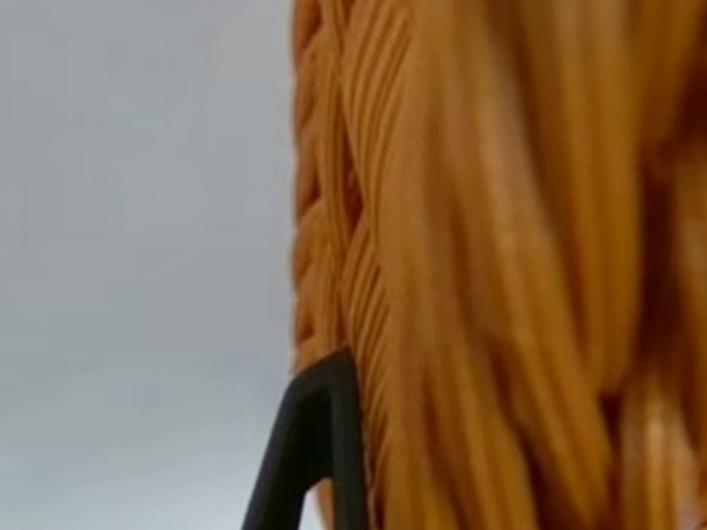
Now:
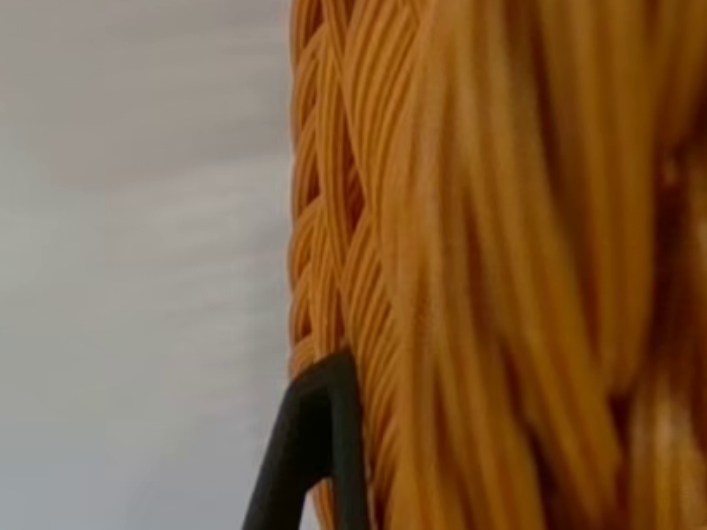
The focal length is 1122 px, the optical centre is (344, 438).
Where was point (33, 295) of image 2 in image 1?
[267, 68]
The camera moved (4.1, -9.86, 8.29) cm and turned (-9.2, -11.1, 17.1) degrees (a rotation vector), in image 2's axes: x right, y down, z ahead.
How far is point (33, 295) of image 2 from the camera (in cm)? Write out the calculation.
In image 1: (267, 68)
Lens distortion: small
With the camera's turn undone = (267, 68) rotated by (9.2, 11.1, -17.1) degrees = (344, -131)
Shift in y = -131 - 295 = -426 px
Pixels from centre = -131 - 438 = -569 px
Depth = (focal length * move down - pixels from centre * move ahead) / shift = (1122 * (-9.86) - (-569) * 8.29) / (-426) = (-11062.92 - (-4717.01)) / (-426) = -6345.91 / (-426) = 14.9 cm
